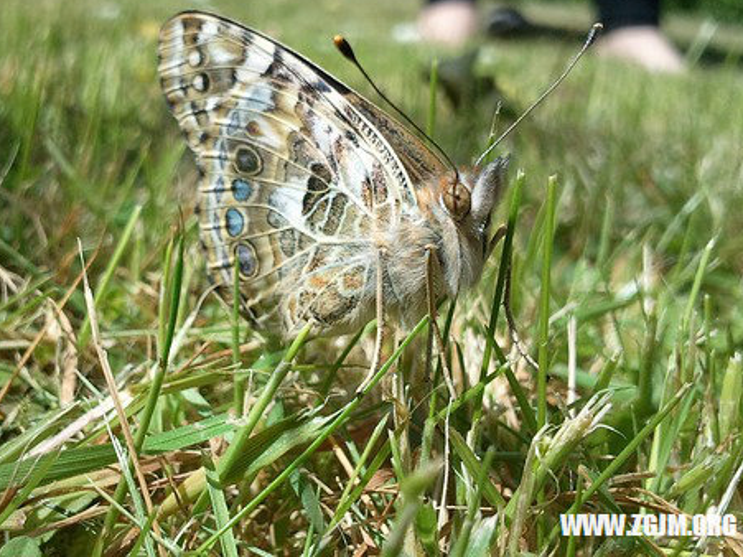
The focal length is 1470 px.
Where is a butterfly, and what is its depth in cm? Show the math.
Position in the image: (317, 187)
Edges: (158, 48), (452, 295)
Size in pixels = √((452 - 158)² + (295 - 48)²) = 384 px
True size ≈ 3.3 cm
Depth = focal length · true size / size in pixels = 1470 · 3.3 / 384 = 12.6 cm
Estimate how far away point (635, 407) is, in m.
0.12
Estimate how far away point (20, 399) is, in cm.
12.0
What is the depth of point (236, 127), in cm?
13.3
